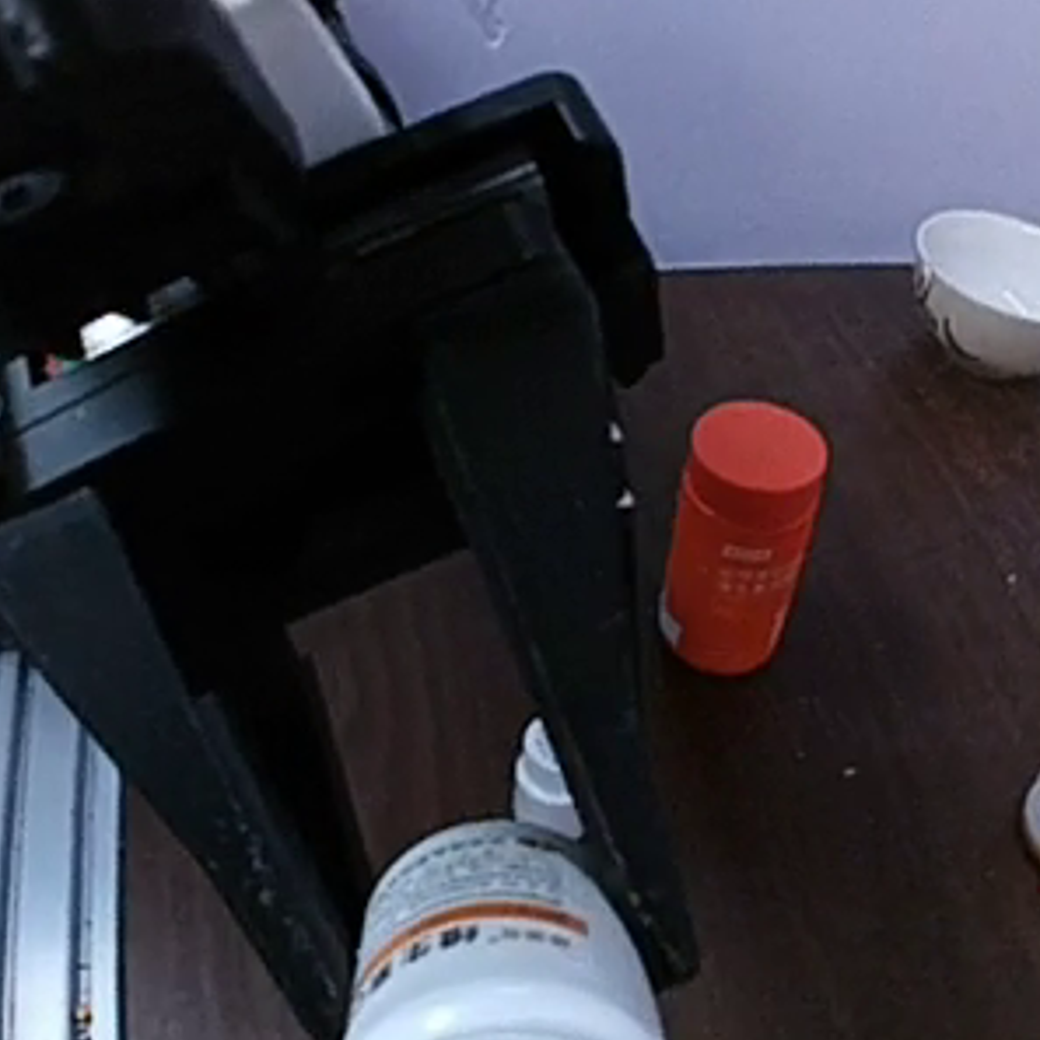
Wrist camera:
Q1. Considering only width, is the orange bottle narrow enough to pass between fingers opened to 10 cm? Return a boolean.
A1. True

Q2. Should the orange bottle go left or right if it is to be horizontally centred in this photo?
A2. Left.

